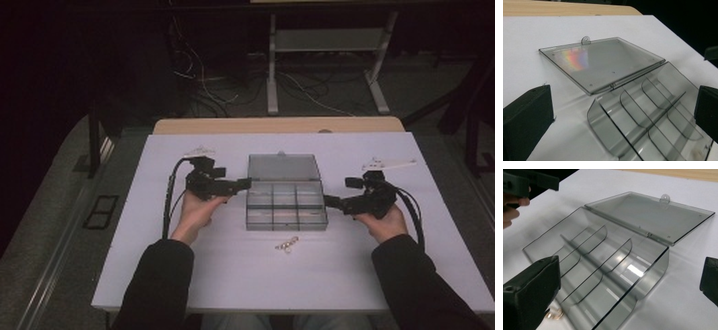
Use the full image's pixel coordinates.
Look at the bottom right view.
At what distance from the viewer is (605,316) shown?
127 millimetres

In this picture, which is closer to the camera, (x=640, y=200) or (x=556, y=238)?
(x=556, y=238)

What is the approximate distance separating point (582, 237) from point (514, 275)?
14.1cm

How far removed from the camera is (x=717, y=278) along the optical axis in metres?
0.070

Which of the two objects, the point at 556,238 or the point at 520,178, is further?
the point at 556,238

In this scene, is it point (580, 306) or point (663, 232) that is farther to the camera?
point (663, 232)

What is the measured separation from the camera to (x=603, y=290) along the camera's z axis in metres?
0.196

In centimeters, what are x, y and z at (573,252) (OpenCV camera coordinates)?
(-6.5, 0.5, 26.1)

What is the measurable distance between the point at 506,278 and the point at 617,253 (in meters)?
0.212

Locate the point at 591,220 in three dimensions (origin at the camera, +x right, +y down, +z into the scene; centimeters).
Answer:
(-3.9, -5.9, 30.4)

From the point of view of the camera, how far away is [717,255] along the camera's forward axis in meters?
0.178

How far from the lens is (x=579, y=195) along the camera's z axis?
16.14 inches

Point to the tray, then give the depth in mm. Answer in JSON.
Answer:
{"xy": [600, 266], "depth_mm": 222}

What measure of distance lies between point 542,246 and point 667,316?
0.214 meters

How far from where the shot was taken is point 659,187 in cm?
32.1

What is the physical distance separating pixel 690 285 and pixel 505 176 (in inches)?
10.34

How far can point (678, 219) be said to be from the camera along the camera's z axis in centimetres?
23.9

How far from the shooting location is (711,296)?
7.5 cm
